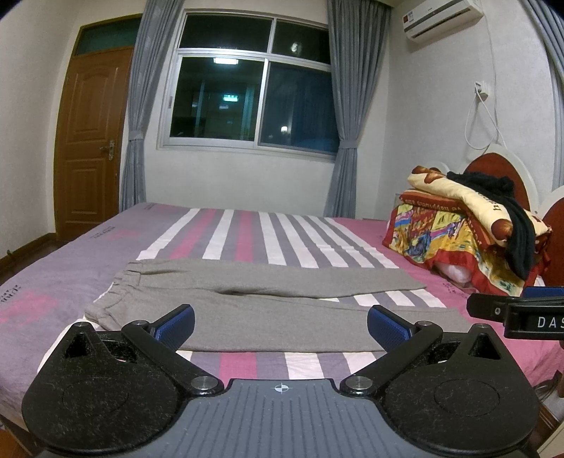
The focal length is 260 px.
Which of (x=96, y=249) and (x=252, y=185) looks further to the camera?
(x=252, y=185)

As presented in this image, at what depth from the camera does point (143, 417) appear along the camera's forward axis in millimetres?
42

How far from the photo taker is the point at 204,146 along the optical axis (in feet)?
6.681

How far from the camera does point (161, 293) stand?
54.7cm

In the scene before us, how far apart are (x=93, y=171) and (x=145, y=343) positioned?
7.874 ft

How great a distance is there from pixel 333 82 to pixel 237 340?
2.279 m

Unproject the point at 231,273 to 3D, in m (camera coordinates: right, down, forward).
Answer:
(-0.127, 0.086, 0.698)

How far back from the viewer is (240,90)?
197.7 centimetres

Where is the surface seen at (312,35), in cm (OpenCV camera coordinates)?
(31.9, -192.1, 187.7)

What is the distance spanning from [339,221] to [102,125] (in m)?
2.055

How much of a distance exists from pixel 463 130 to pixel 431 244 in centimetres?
89.7

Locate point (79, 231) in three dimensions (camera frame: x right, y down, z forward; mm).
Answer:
(-1833, -89, 1913)

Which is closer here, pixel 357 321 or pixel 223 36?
pixel 357 321

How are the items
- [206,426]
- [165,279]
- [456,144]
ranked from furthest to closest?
[456,144] → [165,279] → [206,426]

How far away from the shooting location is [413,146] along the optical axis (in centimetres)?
177.6

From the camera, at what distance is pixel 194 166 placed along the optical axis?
2046mm

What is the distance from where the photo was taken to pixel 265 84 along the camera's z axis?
1995mm

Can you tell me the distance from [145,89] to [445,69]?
2196mm

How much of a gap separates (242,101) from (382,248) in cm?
170.9

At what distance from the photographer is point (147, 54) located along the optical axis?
4.896 ft

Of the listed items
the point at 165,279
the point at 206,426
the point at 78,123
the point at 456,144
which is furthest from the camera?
the point at 78,123

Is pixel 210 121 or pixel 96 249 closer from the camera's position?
pixel 96 249

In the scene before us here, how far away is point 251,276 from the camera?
693 mm
